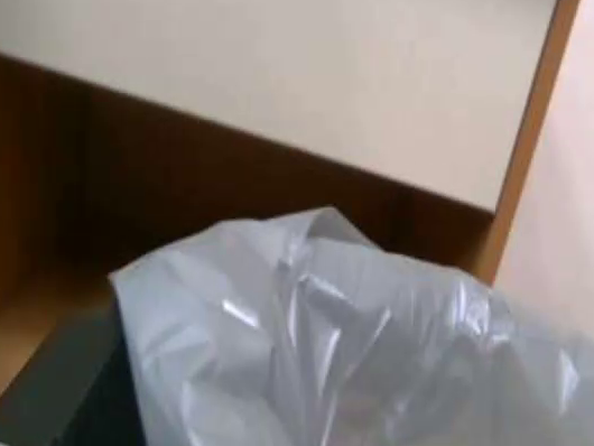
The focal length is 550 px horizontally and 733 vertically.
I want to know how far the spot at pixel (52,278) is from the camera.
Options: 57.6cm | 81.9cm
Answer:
57.6cm
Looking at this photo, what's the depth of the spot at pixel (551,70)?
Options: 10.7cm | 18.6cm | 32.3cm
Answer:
32.3cm
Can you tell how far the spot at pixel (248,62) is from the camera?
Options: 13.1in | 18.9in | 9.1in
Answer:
13.1in
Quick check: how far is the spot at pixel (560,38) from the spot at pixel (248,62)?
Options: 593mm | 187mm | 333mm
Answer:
187mm
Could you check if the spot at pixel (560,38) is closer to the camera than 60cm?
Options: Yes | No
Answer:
Yes
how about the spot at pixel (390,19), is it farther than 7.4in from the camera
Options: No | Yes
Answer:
Yes
